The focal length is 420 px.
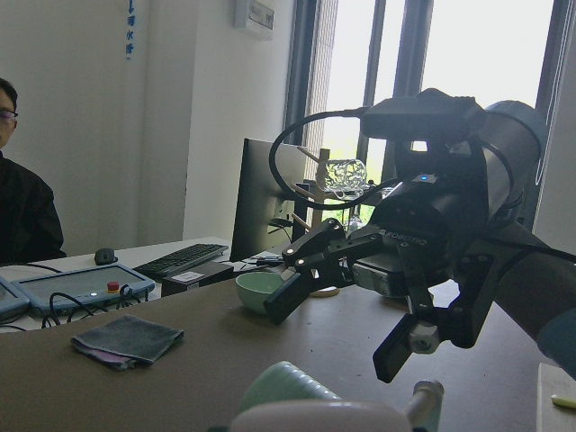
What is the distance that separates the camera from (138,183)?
2.63 metres

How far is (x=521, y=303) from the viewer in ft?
1.18

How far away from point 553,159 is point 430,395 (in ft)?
6.79

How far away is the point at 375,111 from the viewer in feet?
1.02

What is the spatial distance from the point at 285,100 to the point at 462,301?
3.10m

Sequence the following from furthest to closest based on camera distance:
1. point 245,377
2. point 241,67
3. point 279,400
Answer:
point 241,67
point 245,377
point 279,400

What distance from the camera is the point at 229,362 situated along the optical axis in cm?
63.2

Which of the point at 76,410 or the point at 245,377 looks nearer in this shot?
the point at 76,410

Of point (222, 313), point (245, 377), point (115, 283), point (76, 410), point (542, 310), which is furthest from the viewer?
point (115, 283)

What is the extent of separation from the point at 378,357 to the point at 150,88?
2607 millimetres

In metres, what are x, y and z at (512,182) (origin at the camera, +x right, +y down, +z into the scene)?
(0.194, -0.031, 0.363)

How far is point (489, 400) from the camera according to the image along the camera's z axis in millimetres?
595

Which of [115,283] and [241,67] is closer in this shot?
[115,283]

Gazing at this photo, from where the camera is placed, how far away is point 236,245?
1.06 meters

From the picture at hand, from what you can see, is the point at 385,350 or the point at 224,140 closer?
the point at 385,350

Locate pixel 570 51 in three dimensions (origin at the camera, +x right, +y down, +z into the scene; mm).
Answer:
(1291, -765, 1905)

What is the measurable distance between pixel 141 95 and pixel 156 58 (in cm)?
23.5

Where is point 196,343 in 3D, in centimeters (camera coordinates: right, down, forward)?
(-15.0, 20.4, 68.4)

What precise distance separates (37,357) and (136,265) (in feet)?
2.65

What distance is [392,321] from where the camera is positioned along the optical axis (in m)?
0.86

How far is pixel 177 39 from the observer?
2403mm

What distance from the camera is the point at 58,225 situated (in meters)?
1.60

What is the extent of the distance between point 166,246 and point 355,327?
1.08 metres
